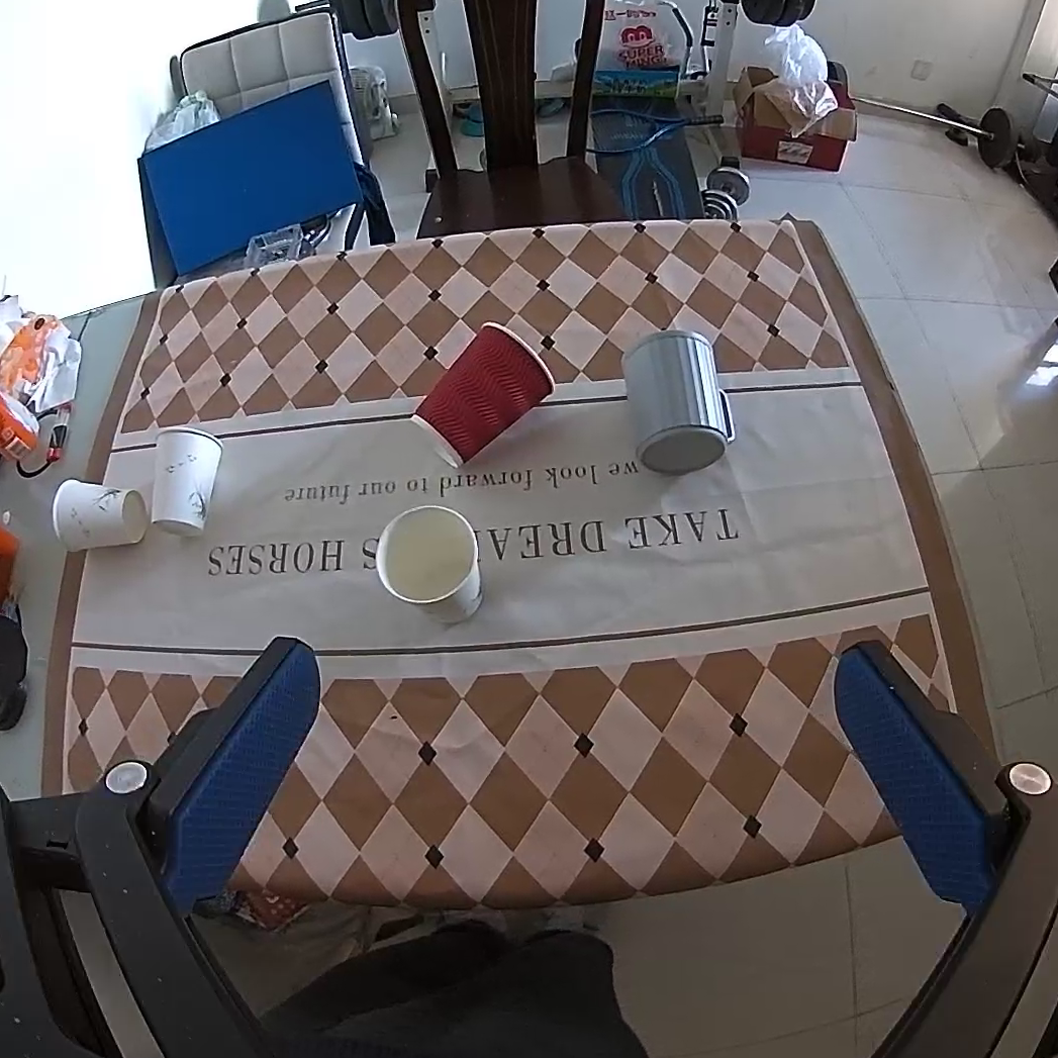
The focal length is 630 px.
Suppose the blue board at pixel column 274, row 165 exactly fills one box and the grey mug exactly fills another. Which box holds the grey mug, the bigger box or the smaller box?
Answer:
the smaller box
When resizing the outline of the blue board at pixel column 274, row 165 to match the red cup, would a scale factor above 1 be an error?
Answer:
yes
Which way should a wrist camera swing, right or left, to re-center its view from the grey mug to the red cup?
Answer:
left
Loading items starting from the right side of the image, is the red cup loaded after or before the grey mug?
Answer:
after
